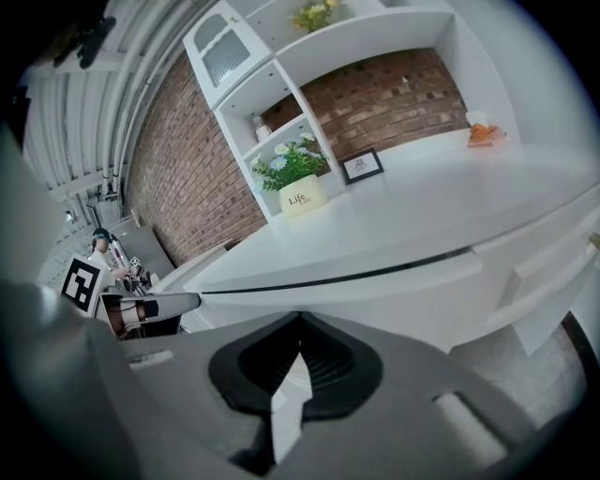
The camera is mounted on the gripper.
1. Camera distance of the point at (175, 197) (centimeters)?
106.5 cm
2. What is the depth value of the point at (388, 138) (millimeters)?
505 mm
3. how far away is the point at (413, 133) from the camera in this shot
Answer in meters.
0.453 m
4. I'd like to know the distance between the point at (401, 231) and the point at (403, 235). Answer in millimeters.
7 mm
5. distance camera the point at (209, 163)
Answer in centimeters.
81.9 cm
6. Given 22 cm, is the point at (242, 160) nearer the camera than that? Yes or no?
No
